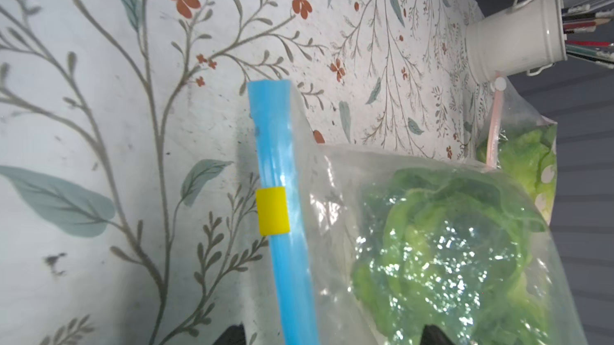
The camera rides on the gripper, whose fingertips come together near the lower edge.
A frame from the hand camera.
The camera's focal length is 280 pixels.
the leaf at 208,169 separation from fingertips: 0.087 meters.
